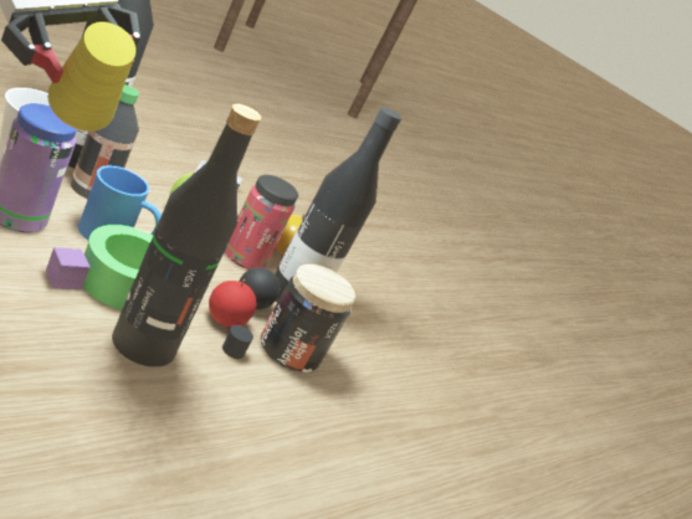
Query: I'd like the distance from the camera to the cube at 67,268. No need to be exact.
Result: ~0.88 metres.
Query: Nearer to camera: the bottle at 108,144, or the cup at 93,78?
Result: The cup.
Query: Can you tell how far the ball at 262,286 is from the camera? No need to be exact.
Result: ~1.02 metres.
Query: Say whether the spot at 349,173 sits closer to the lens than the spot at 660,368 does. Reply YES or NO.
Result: YES.
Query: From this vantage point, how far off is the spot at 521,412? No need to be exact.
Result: ~1.16 metres.
